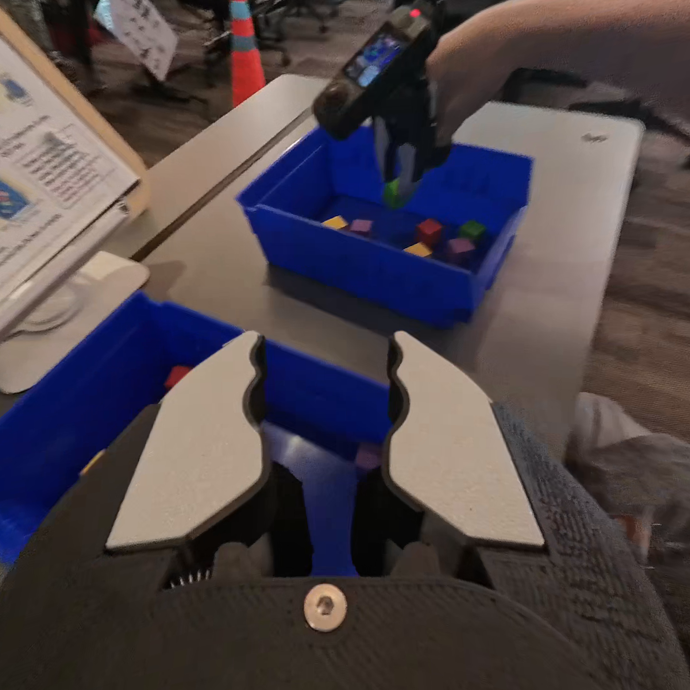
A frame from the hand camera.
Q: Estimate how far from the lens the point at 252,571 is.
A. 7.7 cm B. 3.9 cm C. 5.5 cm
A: C.
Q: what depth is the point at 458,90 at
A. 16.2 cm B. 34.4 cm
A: B.
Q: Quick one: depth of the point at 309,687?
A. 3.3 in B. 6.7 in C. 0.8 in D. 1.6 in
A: D.
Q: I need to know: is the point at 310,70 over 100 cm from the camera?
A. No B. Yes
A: B.
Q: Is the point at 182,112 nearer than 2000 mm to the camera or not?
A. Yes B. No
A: B.
